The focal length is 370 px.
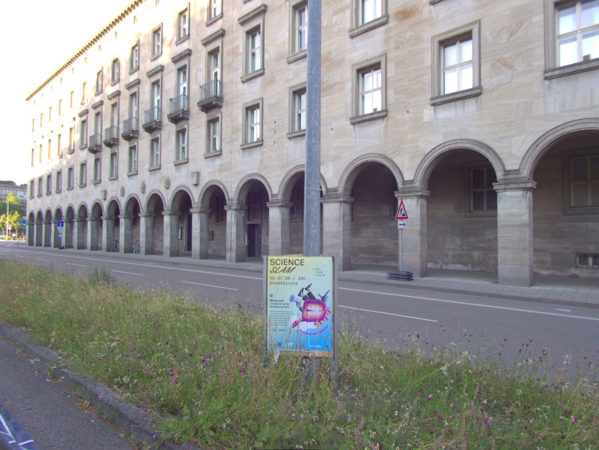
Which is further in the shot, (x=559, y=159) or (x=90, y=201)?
(x=90, y=201)

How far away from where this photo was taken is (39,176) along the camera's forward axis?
156 feet

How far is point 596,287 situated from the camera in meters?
11.7

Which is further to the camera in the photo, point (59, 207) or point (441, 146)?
point (59, 207)

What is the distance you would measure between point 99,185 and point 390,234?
28.5 metres

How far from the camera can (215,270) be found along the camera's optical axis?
753 inches

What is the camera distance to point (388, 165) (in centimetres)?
1537

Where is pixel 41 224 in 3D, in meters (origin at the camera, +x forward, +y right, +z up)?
(45.77, -32.13, 0.01)

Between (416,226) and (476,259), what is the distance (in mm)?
3875

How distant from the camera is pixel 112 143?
31.9 meters

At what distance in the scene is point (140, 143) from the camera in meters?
29.5

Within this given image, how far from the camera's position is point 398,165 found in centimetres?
1512

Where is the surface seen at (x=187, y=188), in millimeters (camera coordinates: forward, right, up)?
(25047, -7593, 2403)

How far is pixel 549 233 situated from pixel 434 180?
5.05m

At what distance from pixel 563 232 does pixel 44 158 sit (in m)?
53.3

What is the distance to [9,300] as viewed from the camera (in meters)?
6.19

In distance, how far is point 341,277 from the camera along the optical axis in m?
15.0

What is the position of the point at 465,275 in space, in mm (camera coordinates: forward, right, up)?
(15307, 6731, -1972)

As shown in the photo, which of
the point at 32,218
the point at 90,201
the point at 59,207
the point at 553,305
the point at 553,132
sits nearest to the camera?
the point at 553,305

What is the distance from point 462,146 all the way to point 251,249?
16.3m

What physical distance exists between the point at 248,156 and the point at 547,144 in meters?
14.1

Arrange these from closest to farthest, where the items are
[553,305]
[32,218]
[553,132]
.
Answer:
1. [553,305]
2. [553,132]
3. [32,218]

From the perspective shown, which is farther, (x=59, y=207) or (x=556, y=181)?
(x=59, y=207)
